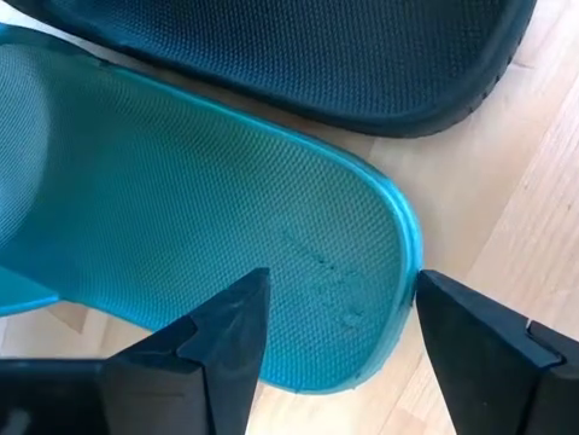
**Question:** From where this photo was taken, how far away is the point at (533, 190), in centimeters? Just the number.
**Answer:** 11.9

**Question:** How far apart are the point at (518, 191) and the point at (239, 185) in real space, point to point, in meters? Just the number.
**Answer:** 0.089

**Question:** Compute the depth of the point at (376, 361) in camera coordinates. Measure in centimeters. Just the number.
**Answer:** 11.5

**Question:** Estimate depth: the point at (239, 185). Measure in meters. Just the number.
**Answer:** 0.128

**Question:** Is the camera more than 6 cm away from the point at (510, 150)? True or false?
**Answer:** True

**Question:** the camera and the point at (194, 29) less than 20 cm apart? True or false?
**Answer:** True

